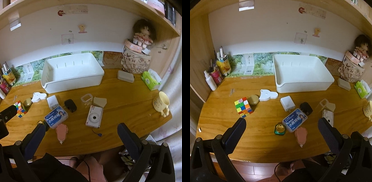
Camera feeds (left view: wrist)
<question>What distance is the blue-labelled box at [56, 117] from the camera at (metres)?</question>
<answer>0.325 metres</answer>
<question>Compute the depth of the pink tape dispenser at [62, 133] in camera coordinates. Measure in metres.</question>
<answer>0.306 metres</answer>
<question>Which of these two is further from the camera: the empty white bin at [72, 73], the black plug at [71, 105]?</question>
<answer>the empty white bin</answer>
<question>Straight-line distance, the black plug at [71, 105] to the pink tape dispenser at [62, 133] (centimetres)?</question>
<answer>12.2 centimetres</answer>
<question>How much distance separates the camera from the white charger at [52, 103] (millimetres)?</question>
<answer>371 millimetres</answer>
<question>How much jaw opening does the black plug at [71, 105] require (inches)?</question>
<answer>1.7 inches</answer>
